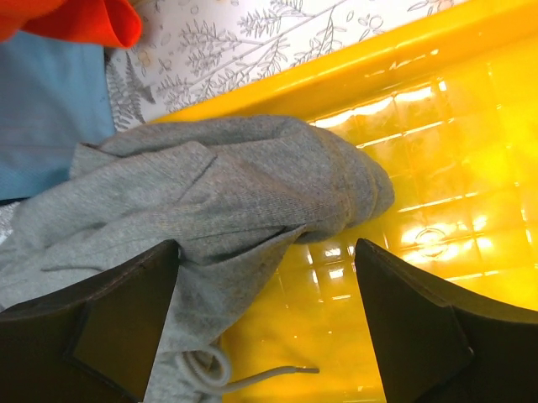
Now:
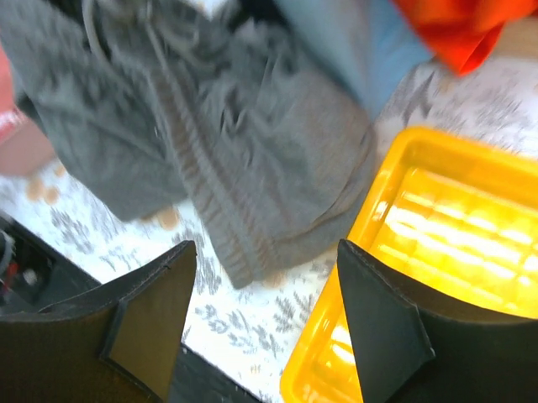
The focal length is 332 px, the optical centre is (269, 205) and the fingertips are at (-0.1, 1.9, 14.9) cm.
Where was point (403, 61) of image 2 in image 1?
[88, 66]
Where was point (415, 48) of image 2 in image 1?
[81, 47]
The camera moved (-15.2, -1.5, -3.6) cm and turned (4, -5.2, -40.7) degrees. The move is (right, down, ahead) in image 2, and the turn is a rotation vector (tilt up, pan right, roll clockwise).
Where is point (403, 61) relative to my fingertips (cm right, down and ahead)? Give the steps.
In image 1: (88, 66)
Lens distortion: small
Corrected for the turn = (88, 66) rotated by (-4, 5.2, 40.7) degrees = (245, 26)
Disparity in x = 245 − 403 = -158 px
Pixels from centre = 245 − 269 = -24 px
Depth = (focal length × move right − pixels from centre × move ahead) ÷ disparity = (332 × (-15.2) − (-24) × (-3.6)) ÷ (-158) = (-5046.4 − 86.4) ÷ (-158) = -5132.8 ÷ (-158) = 32.5 cm
Right of the camera ≈ 13.4 cm
Down from the camera ≈ -14.3 cm
Offset = (right, down, depth) − fingertips = (13.4, -14.3, 32.5) − (-0.1, 1.9, 14.9) = (13.5, -16.2, 17.6) cm
Is that point where the fingertips would close? no
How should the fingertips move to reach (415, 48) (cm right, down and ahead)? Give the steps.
In image 1: (81, 47)
Lens distortion: small
Corrected for the turn = (81, 47) rotated by (-4, 5.2, 40.7) degrees = (251, 9)
Disparity in x = 251 − 415 = -164 px
Pixels from centre = 251 − 269 = -18 px
Depth = (focal length × move right − pixels from centre × move ahead) ÷ disparity = (332 × (-15.2) − (-18) × (-3.6)) ÷ (-164) = (-5046.4 − 64.8) ÷ (-164) = -5111.2 ÷ (-164) = 31.2 cm
Right of the camera ≈ 14.0 cm
Down from the camera ≈ -15.0 cm
Offset = (right, down, depth) − fingertips = (14.0, -15.0, 31.2) − (-0.1, 1.9, 14.9) = (14.1, -16.9, 16.3) cm
Is that point where the fingertips would close? no
